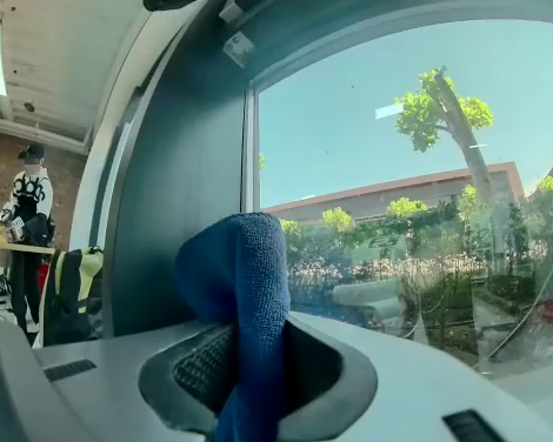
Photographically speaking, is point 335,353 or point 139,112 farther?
point 139,112

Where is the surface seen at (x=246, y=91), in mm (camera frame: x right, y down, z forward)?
(-41, -192, 227)

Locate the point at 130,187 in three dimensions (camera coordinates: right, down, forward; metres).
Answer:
(-0.106, -0.025, 0.105)

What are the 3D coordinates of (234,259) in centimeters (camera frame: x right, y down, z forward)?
(-2.4, 2.2, 9.8)

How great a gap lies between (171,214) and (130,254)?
4.6cm

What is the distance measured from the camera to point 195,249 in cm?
10.7

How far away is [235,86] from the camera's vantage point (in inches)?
8.27

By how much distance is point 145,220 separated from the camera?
0.114 metres

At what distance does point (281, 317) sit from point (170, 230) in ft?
0.358

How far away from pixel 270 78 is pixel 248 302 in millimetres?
287

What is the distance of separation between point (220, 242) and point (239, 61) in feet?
0.888

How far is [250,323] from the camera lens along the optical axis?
3.21 inches

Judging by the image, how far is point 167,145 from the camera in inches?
5.20

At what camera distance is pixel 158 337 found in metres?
0.058

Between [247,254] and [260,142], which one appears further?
[260,142]

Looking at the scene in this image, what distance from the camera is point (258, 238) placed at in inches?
3.83

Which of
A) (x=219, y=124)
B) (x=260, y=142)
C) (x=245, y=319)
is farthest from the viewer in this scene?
(x=260, y=142)

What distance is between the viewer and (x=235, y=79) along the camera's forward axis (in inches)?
8.27

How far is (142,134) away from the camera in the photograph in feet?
0.370

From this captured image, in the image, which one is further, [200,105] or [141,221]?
[200,105]

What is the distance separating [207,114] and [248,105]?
0.263 feet

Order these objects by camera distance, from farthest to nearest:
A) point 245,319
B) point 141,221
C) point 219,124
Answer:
1. point 219,124
2. point 141,221
3. point 245,319

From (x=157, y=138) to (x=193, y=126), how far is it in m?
0.044
